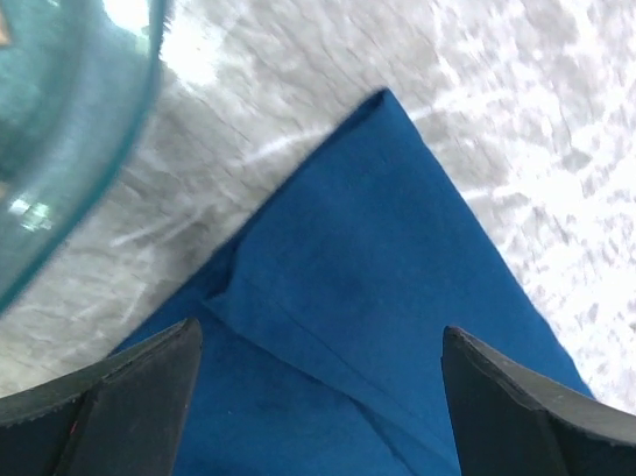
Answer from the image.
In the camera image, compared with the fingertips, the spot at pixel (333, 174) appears higher.
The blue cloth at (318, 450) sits 4.7 inches from the gripper's fingertips.
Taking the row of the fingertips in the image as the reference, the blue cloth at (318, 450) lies below it.
